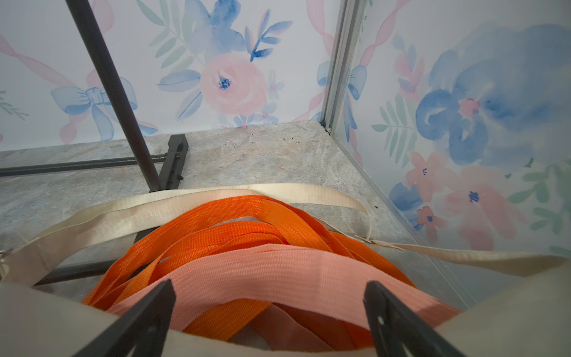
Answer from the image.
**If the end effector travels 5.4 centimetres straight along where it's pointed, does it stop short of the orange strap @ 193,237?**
Yep

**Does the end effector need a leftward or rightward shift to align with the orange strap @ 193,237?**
left

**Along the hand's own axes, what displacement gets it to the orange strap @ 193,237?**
Left by 8.3 centimetres, down by 5.4 centimetres, forward by 9.6 centimetres

